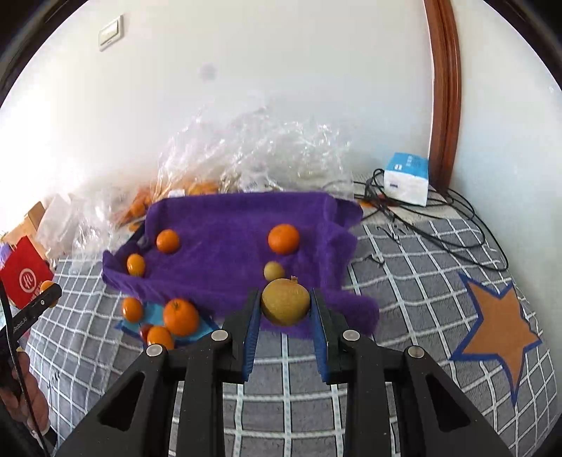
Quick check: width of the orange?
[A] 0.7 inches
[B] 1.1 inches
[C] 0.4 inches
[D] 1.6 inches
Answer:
[D]
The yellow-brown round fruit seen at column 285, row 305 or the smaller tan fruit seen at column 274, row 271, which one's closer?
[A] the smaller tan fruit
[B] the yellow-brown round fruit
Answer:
[B]
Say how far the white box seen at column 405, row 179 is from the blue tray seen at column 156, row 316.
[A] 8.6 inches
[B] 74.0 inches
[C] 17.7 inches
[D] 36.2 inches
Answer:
[C]
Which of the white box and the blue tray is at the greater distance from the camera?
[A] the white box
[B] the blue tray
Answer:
[A]
